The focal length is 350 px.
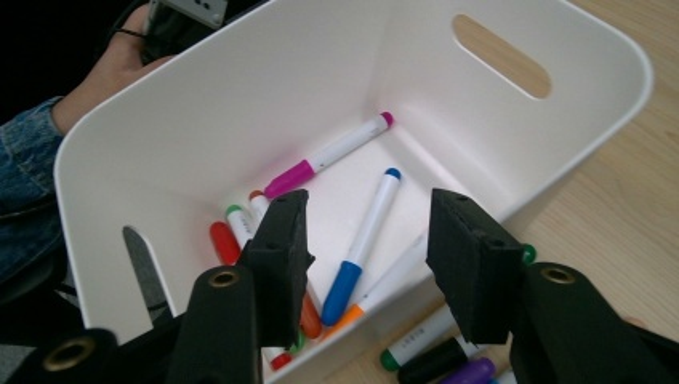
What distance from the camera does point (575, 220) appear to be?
262 mm

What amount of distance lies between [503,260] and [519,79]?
31.5cm

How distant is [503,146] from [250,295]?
244 mm

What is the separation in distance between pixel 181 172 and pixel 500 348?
0.255 metres

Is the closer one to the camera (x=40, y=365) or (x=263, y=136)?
(x=40, y=365)

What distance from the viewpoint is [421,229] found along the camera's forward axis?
28.0 centimetres

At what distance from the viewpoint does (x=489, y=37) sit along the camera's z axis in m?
0.358

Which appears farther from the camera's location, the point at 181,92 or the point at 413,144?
the point at 413,144

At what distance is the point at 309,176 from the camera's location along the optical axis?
0.306 metres

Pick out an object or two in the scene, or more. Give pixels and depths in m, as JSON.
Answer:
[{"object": "blue marker", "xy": [364, 244], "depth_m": 0.276}, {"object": "pink marker", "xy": [329, 152], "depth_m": 0.309}]

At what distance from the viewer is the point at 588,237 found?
25.5cm

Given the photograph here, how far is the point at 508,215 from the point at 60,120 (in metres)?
0.332

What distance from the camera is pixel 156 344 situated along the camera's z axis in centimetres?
6.4

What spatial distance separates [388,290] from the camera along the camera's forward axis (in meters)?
0.260

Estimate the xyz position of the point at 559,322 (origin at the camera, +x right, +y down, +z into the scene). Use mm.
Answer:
(37, 22, 58)

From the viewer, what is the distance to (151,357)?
0.064 meters

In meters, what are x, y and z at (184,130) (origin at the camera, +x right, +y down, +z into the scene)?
(-0.104, -0.042, 0.235)

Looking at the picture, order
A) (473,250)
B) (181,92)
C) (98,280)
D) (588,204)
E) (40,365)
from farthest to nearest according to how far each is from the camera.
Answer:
(588,204) > (181,92) > (98,280) > (473,250) > (40,365)
